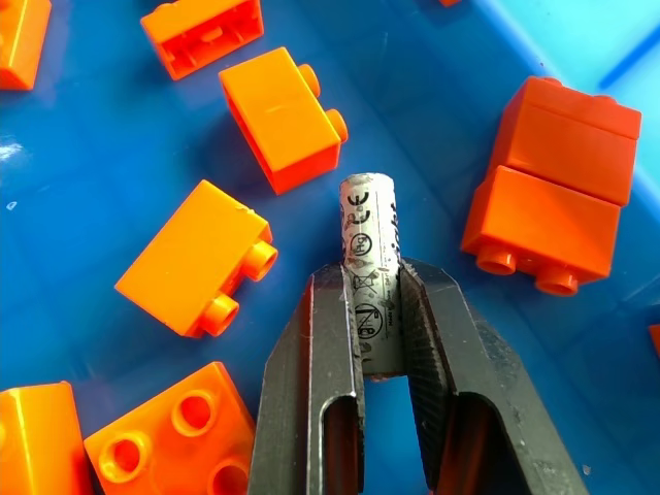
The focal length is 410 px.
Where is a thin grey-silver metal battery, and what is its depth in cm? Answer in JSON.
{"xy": [369, 231], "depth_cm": 9.1}
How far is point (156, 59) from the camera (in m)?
0.121
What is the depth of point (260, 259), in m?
0.092
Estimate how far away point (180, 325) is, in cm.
8.4
